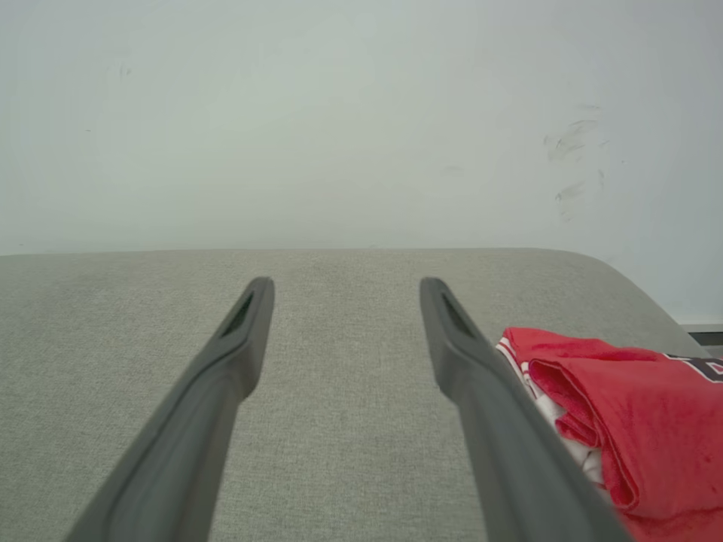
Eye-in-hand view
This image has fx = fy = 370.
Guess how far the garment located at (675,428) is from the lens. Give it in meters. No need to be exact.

The depth is 0.24 m.

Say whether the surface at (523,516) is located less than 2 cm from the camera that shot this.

No.

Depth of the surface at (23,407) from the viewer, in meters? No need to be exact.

0.29 m, roughly.

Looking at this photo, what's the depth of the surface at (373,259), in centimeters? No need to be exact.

The surface at (373,259) sits about 51 cm away.

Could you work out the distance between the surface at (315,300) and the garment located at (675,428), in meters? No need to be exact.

Roughly 0.31 m.

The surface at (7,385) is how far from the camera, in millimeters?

Somewhere near 307 mm.

